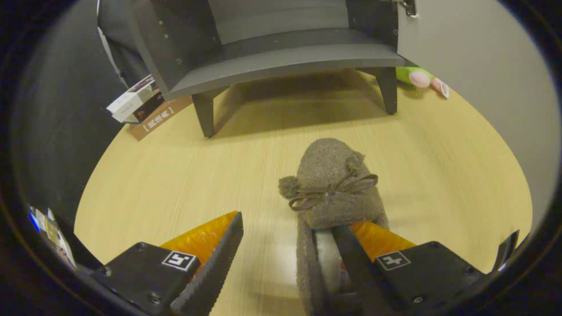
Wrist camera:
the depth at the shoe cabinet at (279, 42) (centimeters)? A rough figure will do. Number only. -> 29
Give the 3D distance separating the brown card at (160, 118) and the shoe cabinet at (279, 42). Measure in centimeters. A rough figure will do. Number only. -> 38
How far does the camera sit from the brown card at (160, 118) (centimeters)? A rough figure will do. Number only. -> 43
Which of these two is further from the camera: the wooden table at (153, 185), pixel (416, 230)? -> wooden table at (153, 185)
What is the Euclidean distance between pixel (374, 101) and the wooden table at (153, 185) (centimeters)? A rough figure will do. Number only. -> 49
